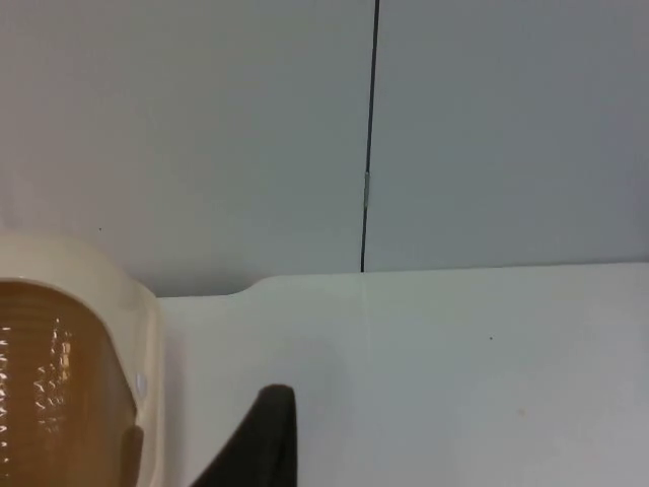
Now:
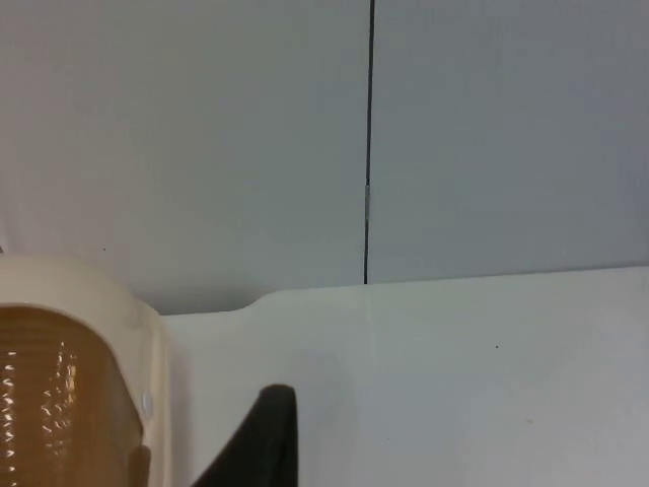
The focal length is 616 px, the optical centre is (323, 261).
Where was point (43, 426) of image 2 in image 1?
[36, 402]
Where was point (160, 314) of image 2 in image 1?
[156, 295]
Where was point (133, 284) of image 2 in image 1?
[129, 265]
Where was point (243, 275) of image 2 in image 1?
[240, 260]
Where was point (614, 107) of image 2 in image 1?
[618, 101]
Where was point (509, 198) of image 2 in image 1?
[509, 190]
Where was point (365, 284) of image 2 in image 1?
[362, 272]
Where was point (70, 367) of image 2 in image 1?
[65, 344]
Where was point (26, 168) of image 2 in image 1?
[24, 145]
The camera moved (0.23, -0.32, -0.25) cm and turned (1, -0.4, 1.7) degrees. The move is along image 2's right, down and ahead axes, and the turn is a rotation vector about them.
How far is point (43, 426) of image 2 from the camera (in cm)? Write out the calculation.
Match in image 1: (36, 402)
Lens distortion: small
Without the rotation = (36, 402) rotated by (-1, 0.4, -1.7) degrees = (44, 421)
Disparity in y = 421 - 426 = -5 px, too small to triangulate
Depth ≈ 35.7 cm
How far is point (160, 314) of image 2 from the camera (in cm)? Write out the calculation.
Match in image 1: (156, 295)
Lens distortion: small
Without the rotation = (156, 295) rotated by (-1, 0.4, -1.7) degrees = (162, 311)
Disparity in y = 311 - 314 = -3 px, too small to triangulate
Depth ≈ 73.9 cm
